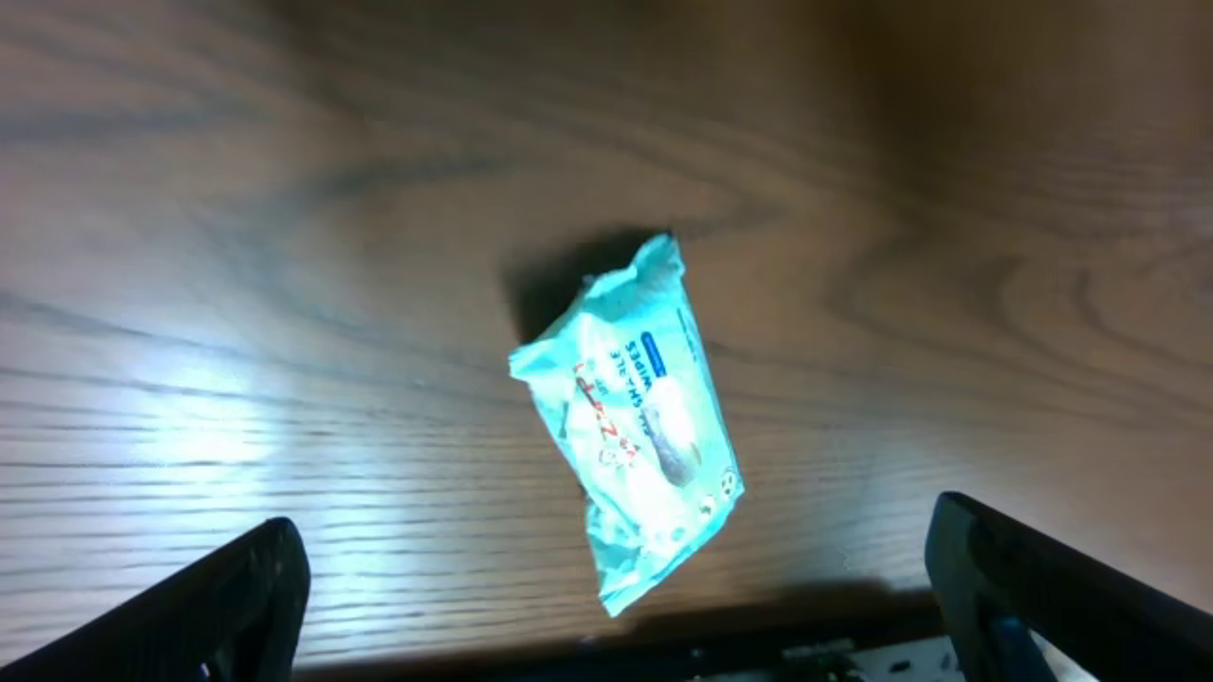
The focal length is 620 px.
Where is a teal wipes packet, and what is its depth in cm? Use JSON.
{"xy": [613, 370], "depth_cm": 20.5}
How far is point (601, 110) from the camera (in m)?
0.216
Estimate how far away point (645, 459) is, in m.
0.216
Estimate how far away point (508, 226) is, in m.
0.214
